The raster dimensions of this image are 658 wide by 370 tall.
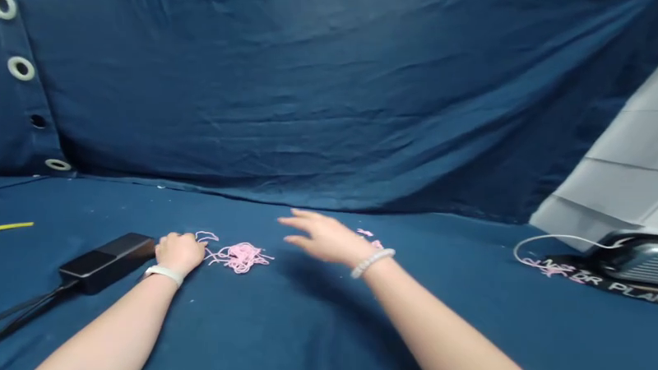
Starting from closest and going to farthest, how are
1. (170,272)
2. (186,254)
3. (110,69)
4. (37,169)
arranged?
(170,272)
(186,254)
(110,69)
(37,169)

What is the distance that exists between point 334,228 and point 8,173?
3.757ft

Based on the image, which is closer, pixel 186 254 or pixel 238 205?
pixel 186 254

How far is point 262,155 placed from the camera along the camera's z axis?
72.0cm

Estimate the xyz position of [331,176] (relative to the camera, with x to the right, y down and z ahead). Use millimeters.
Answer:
(2, -30, 760)

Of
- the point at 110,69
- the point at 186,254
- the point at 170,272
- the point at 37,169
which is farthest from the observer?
the point at 37,169

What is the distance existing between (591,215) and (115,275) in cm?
96.6

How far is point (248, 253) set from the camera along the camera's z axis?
0.441m

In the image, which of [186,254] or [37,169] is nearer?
[186,254]

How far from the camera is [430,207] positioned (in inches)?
31.78

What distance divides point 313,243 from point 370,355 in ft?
0.578

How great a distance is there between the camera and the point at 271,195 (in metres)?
0.766

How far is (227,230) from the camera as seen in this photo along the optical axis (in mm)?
545

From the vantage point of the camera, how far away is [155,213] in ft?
1.872

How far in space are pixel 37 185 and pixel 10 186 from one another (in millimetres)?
66

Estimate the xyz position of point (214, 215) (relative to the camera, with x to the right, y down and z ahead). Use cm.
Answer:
(-28.8, 10.3, 60.8)

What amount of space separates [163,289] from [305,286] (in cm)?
20.9

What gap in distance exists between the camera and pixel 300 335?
11.75 inches

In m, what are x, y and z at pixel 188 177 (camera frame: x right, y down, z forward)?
(-0.504, -0.039, 0.856)

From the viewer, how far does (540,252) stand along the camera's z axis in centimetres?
70.6

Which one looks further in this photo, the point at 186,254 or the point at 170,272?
the point at 186,254

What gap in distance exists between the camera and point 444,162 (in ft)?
2.431

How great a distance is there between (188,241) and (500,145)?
0.764m
